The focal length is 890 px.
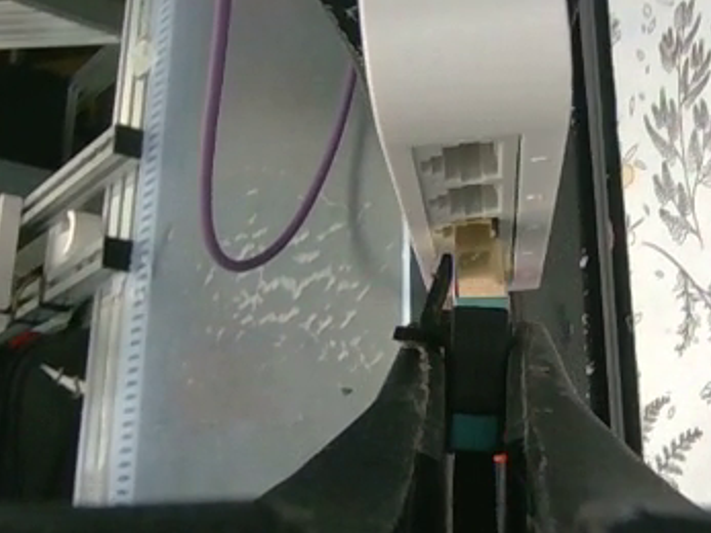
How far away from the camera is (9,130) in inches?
103.90

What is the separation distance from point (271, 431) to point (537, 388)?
49.6 centimetres

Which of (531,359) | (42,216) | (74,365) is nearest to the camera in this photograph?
(531,359)

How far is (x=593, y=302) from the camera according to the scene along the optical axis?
39.2 centimetres

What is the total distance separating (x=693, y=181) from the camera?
357 millimetres

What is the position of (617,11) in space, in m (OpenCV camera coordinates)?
(0.125, -0.122, 0.406)

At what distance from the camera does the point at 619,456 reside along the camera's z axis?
0.287 ft

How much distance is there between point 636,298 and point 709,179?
60 millimetres

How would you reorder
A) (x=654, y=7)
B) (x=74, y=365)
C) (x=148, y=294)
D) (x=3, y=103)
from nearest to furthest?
(x=654, y=7)
(x=148, y=294)
(x=74, y=365)
(x=3, y=103)

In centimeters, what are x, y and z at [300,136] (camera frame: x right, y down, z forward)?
(-3.6, -9.0, 62.3)

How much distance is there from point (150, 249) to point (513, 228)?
2.249 ft

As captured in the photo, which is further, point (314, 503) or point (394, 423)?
point (394, 423)

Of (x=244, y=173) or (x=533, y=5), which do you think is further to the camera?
(x=244, y=173)

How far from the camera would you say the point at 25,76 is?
8.955 feet

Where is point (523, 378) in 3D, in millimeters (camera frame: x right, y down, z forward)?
(22, 14, 113)

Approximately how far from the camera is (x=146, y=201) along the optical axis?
81.3 cm

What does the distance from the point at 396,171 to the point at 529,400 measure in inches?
1.31

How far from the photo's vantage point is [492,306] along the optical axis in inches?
5.16

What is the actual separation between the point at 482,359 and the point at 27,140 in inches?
107.08

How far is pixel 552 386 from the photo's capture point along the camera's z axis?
11.1 centimetres

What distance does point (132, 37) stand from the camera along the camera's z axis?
92.2cm

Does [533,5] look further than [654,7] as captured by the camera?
No

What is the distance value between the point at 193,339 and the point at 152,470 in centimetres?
10.8
